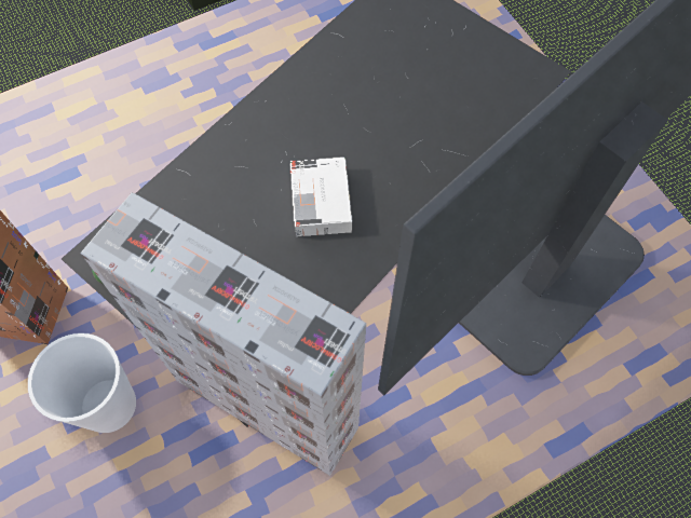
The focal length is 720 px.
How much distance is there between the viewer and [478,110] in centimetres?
90.9

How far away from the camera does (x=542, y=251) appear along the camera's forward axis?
0.722 meters

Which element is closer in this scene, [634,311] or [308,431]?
[308,431]

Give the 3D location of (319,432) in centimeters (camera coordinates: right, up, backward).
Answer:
(-2.0, -13.1, -54.6)

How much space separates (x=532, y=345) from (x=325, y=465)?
0.843ft

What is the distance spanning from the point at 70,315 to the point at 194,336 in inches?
13.81

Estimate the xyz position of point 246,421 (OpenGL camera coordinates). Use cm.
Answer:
(-9.9, -16.2, -71.9)

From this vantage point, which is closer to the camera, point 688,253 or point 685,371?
point 685,371

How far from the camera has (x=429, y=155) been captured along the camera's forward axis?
88.0 centimetres

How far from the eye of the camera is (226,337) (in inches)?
17.87

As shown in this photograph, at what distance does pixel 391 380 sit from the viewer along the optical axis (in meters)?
0.609

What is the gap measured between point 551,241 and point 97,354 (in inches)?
17.86

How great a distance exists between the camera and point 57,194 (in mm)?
857

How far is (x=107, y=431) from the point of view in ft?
2.380

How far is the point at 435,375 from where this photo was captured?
76.2 cm

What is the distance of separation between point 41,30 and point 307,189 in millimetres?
1342

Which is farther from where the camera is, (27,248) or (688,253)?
(688,253)
